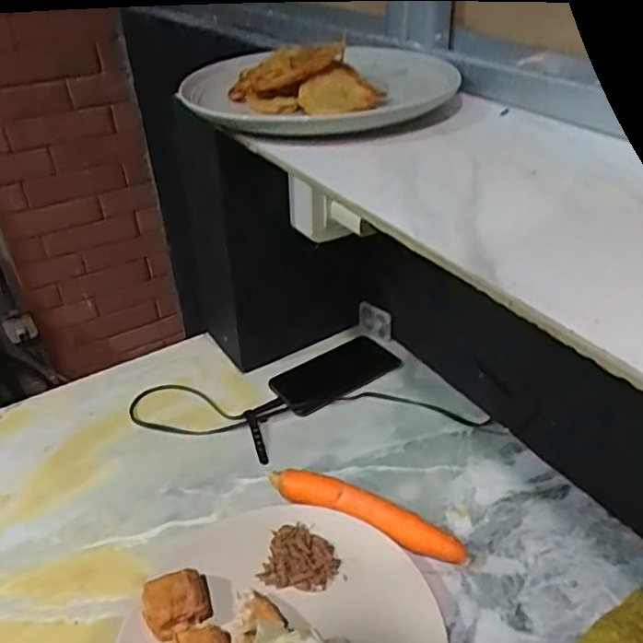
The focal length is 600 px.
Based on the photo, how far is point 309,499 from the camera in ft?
1.87

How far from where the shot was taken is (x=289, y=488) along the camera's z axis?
579mm

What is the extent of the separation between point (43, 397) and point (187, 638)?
1.307ft

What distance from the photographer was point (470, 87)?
0.58 meters

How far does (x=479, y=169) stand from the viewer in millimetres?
449

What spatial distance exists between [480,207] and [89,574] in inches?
18.03

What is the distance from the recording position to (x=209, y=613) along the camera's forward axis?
0.49 m

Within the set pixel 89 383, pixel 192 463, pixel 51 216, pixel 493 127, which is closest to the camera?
pixel 493 127

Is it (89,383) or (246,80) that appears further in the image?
(89,383)

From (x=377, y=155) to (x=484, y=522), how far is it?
0.35m

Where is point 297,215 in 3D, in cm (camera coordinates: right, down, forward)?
(-2.6, -11.5, 64.8)

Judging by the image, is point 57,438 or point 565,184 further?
point 57,438

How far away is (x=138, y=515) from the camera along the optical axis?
59.0 cm

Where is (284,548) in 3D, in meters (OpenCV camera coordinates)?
(-0.033, 0.203, 0.536)

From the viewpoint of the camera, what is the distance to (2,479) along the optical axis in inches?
24.98

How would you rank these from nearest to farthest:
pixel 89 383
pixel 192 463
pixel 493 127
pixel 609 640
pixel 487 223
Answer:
1. pixel 487 223
2. pixel 609 640
3. pixel 493 127
4. pixel 192 463
5. pixel 89 383

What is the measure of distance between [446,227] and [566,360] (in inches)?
7.74

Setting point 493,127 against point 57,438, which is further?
point 57,438

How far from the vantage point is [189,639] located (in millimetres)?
456

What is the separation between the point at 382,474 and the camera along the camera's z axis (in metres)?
0.62

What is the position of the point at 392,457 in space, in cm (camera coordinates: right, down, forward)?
(7.6, 14.5, 63.9)

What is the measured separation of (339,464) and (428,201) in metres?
0.34

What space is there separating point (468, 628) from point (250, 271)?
456mm
